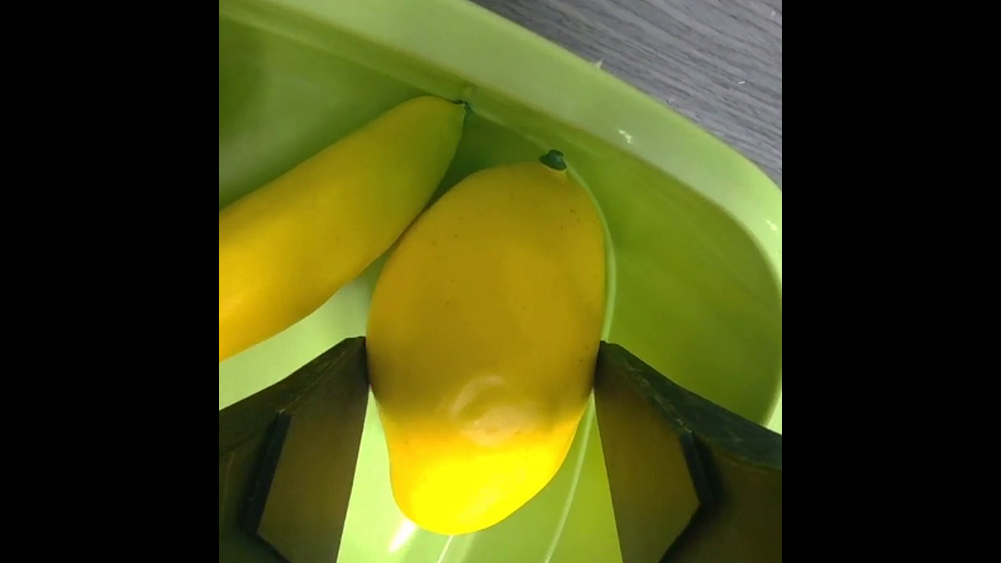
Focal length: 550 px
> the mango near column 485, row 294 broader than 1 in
yes
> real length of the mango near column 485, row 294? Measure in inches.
3.4 in
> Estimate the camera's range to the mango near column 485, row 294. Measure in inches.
4.5 in
